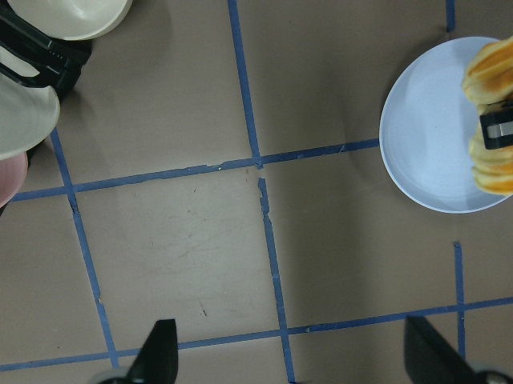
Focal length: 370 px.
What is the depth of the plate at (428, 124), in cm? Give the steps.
Actual span ≈ 19.2 cm
Edges: (434, 47), (446, 212)
Span in the image = sqrt((446 - 434)^2 + (212 - 47)^2) = 165 px
Depth = focal length * actual span / span in the image = 370 * 19.2 / 165 = 43.1 cm
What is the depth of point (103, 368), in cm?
52.7
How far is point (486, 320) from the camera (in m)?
0.51
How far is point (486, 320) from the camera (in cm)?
50.8
